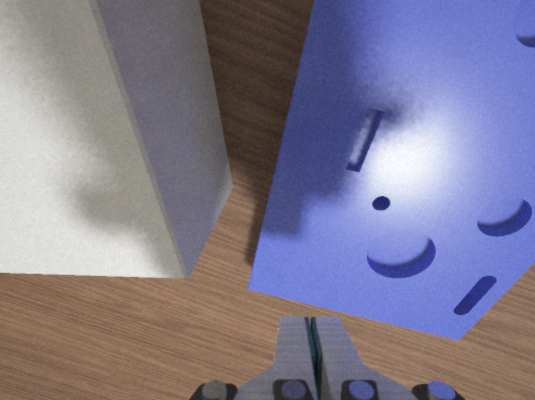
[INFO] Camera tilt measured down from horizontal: 57°
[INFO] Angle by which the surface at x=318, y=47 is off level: 0°
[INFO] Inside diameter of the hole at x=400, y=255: 1.0in
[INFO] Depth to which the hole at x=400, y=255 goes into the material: 0.2in
